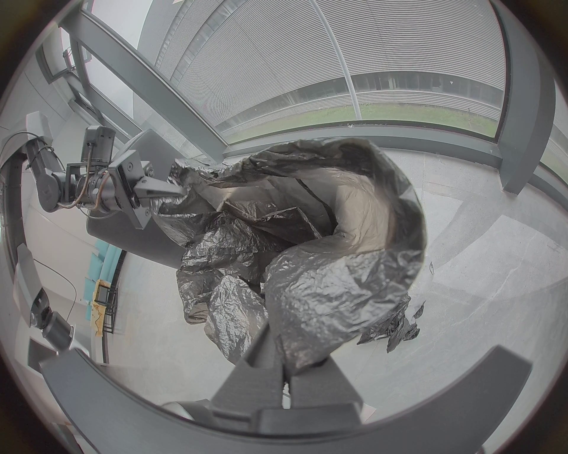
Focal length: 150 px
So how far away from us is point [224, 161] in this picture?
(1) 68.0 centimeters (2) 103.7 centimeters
2
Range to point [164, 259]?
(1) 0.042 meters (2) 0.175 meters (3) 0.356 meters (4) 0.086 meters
3
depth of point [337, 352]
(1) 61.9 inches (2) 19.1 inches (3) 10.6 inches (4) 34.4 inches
3
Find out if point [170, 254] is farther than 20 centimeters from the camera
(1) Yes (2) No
1
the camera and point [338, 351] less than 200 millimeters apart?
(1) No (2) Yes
1
